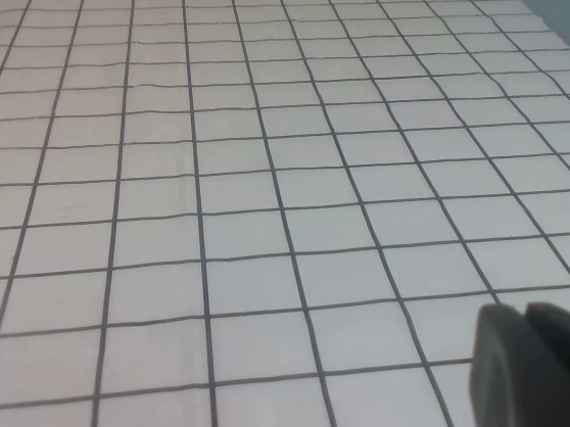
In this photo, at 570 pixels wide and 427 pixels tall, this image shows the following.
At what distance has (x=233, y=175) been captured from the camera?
0.411 m

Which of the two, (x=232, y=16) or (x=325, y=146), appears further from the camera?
(x=232, y=16)

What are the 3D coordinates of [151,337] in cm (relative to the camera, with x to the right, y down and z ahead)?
(-6.6, 6.1, 30.3)

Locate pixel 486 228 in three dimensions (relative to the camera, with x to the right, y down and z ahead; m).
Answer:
(0.123, 0.009, 0.378)

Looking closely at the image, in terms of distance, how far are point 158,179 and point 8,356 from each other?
151mm

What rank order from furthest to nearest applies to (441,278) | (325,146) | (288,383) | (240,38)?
(240,38) > (325,146) > (441,278) > (288,383)

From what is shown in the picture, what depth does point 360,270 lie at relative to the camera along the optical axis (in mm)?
346

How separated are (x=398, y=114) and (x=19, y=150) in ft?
0.902

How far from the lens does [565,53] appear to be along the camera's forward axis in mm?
576

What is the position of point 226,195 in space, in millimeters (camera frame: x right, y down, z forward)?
(-37, -11, 393)

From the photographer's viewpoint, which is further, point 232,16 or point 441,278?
point 232,16

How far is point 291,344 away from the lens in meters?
0.301

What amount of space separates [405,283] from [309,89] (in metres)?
0.222

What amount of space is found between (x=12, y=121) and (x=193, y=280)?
209mm

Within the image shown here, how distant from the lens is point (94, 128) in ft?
1.470

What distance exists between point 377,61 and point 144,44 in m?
0.209

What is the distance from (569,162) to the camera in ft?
1.447

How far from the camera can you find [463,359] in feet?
0.990

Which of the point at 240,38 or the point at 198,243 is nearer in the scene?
the point at 198,243

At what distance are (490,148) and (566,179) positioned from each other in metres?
0.055

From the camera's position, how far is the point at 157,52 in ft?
1.800

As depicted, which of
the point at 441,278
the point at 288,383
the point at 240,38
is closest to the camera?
the point at 288,383

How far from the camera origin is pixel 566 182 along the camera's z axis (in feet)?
1.387
